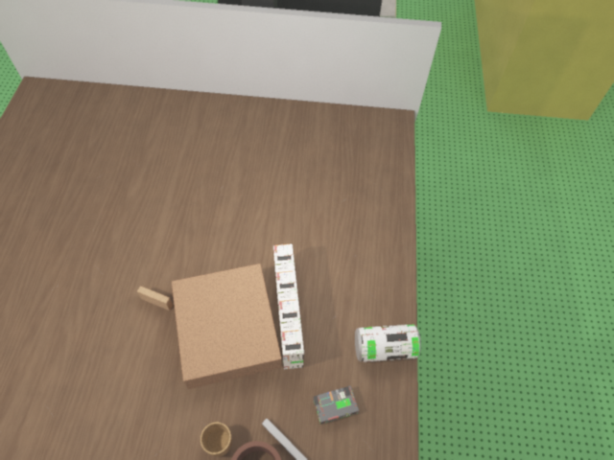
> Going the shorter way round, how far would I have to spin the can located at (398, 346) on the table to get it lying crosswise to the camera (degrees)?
4
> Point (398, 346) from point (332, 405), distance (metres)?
0.171
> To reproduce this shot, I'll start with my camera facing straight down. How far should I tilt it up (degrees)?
32
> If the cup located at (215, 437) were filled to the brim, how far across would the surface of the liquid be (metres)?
0.050
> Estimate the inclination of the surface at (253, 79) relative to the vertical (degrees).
0
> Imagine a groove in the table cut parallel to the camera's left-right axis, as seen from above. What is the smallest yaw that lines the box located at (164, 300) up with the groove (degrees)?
22
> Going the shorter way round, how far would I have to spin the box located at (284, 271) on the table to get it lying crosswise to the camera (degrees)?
84
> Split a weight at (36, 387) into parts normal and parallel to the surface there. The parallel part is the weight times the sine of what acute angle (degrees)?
0
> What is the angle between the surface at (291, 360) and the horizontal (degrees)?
90
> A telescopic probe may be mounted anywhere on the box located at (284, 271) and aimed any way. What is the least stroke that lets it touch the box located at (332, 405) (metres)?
0.066
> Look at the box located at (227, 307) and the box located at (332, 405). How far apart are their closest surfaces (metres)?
0.088
